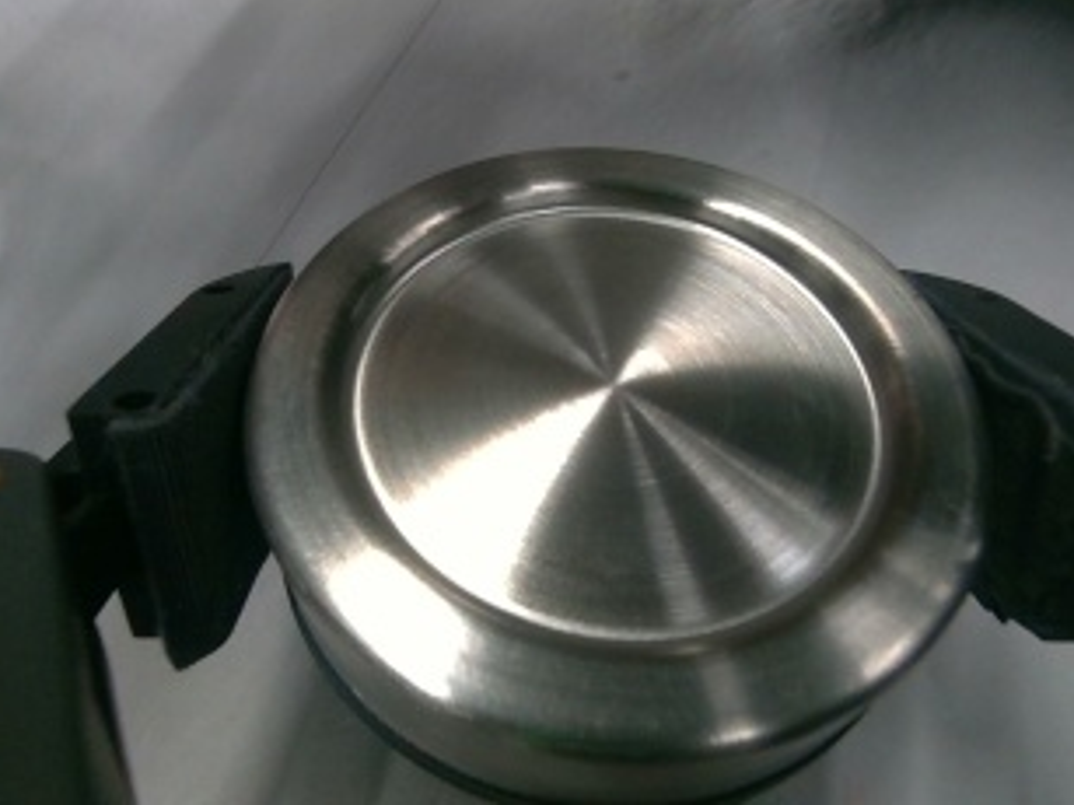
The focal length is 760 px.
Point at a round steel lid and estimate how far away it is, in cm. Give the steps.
Pixel: (610, 411)
Endpoints: (253, 476), (974, 476)
Apparent size = 974 - 253 = 721 px
True size: about 7.0 cm
Depth = focal length * true size / apparent size = 760 * 7.0 / 721 = 7.4 cm
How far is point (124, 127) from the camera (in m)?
0.155
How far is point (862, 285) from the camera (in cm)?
8.7
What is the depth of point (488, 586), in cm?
6.7
